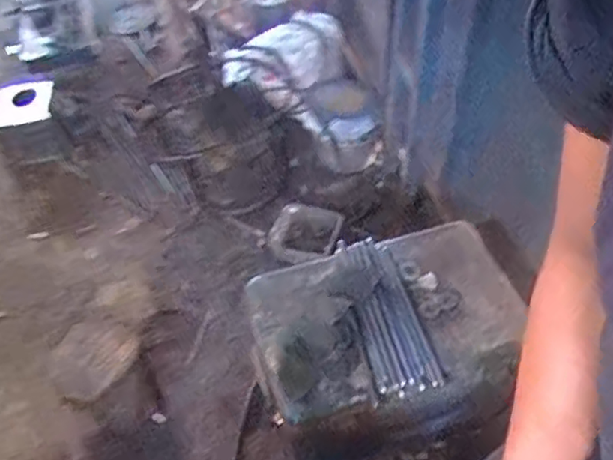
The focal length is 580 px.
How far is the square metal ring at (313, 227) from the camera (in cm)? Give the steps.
Edge pixels: (268, 233), (340, 232)
Actual size: about 20.8 cm
Size in the image = sqrt((340 - 268)^2 + (233 - 232)^2) = 72 px
Distance = focal length * actual size / size in the image = 580 * 20.8 / 72 = 167.6 cm
